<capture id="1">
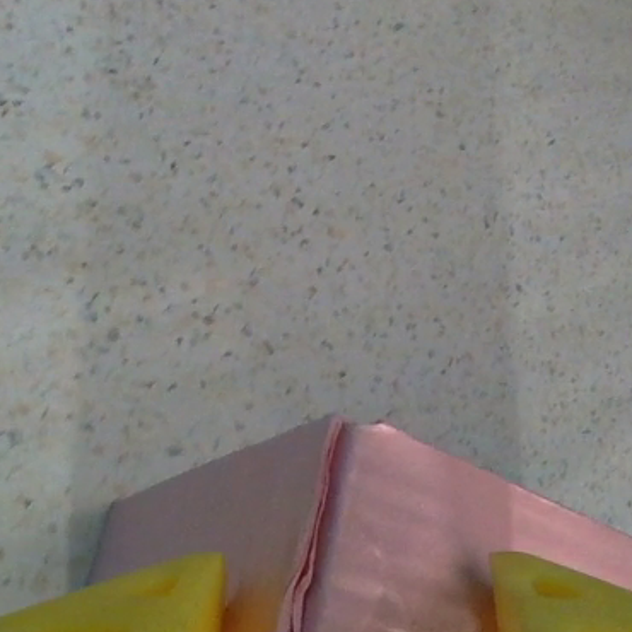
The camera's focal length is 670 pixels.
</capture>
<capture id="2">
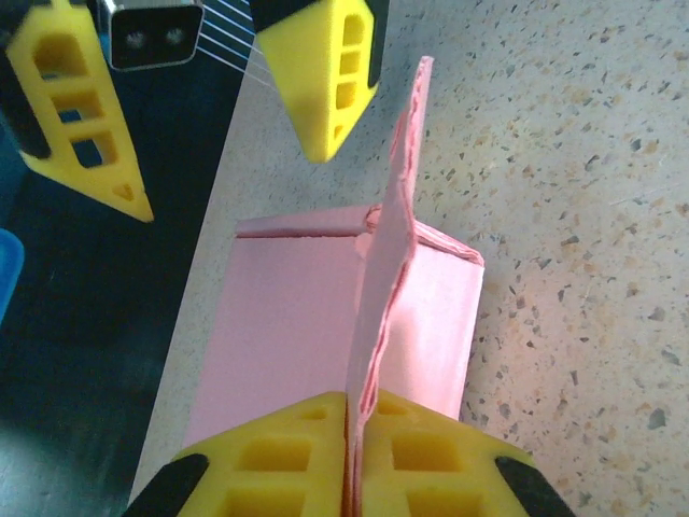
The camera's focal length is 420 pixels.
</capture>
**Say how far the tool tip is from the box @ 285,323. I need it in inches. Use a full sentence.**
The box @ 285,323 is located 1.7 in from the end effector's fingertips.

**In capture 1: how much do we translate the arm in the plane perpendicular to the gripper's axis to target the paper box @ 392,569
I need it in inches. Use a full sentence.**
To line the gripper up with the paper box @ 392,569, it should move 0.2 in to the right and 0.3 in up.

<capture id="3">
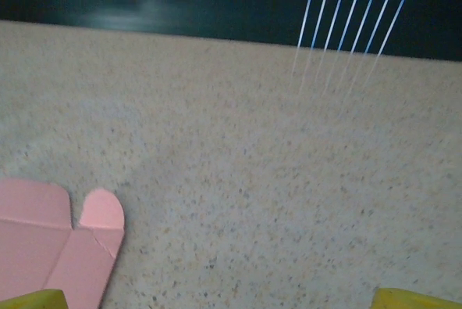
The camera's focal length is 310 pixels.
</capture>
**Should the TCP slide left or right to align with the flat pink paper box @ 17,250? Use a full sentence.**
From the hand's current position, the flat pink paper box @ 17,250 is to the left.

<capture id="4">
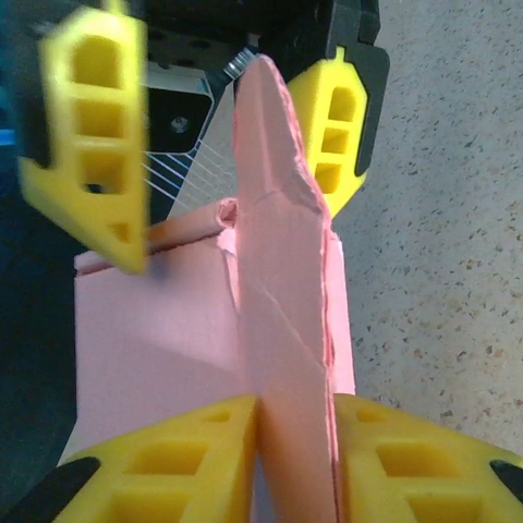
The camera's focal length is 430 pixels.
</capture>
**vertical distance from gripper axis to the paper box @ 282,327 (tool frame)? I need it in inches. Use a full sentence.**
The gripper's vertical error to the paper box @ 282,327, expressed in its own frame, is 1.0 in up.

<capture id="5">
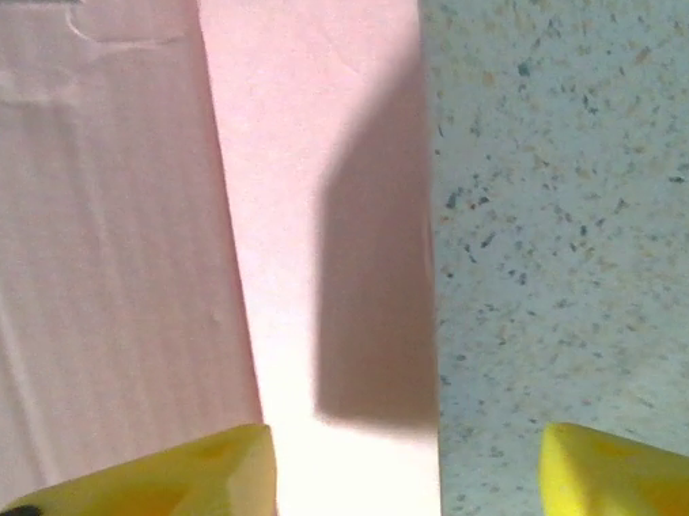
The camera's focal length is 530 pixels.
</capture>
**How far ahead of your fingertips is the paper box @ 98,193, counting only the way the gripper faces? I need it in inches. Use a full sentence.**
Depth-wise, along the approach, the paper box @ 98,193 lies in front of the fingers by 0.8 in.

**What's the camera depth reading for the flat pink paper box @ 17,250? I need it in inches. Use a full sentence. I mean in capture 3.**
The z-distance from the camera to the flat pink paper box @ 17,250 is 8.5 in.

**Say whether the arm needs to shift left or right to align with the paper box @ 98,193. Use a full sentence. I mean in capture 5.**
With respect to the fingers, the paper box @ 98,193 is located on the left.

